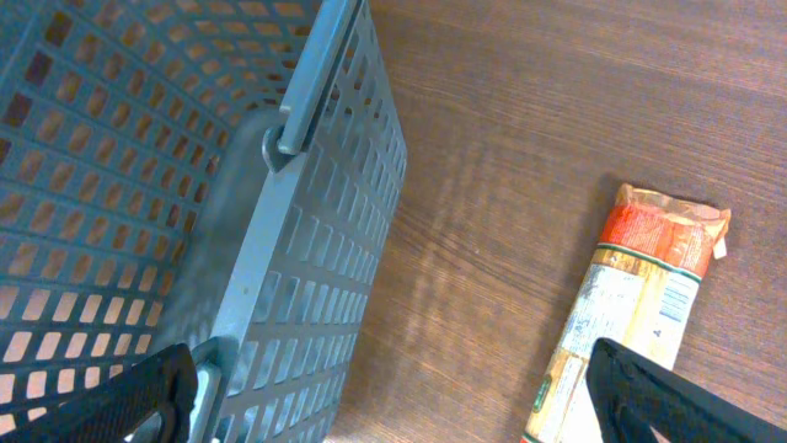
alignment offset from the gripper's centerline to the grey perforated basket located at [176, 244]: 9.8 inches to the left and 5.8 inches down.
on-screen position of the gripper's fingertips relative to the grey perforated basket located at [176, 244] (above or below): Below.
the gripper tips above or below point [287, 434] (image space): Above.
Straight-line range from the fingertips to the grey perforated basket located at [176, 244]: 17.0 inches.
